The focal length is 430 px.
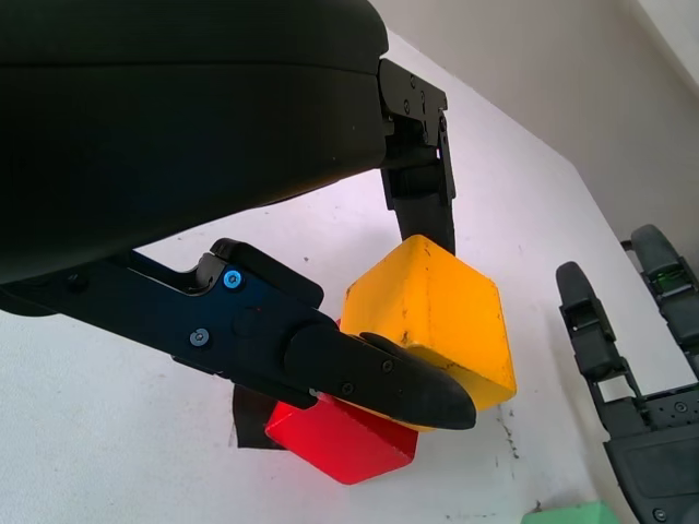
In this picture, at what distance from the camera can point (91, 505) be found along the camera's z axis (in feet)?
0.385

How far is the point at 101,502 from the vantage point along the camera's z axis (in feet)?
0.389
